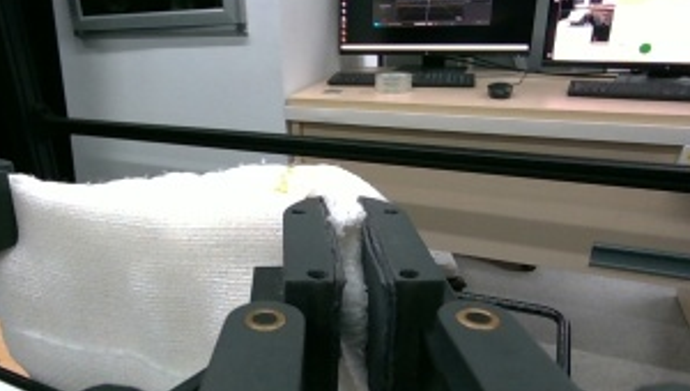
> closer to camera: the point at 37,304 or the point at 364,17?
The point at 37,304
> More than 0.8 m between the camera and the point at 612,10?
Yes
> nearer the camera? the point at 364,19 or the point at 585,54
The point at 585,54
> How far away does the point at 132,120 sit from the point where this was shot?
1.64 m
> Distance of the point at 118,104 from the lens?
1.63 m
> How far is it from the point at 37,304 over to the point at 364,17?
1.70 m
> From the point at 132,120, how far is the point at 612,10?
1.47 m
